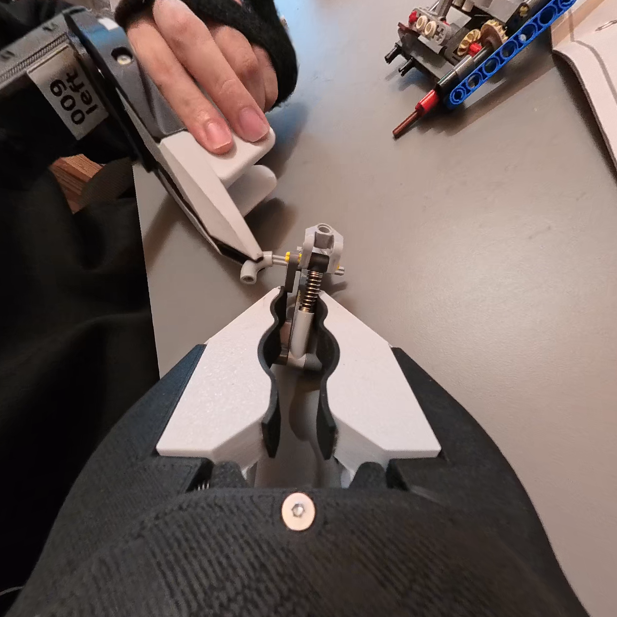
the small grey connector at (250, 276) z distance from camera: 13.6 centimeters
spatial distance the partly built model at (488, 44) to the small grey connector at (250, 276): 16.9 centimeters
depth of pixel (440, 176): 15.2 centimeters
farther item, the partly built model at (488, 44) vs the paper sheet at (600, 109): the partly built model
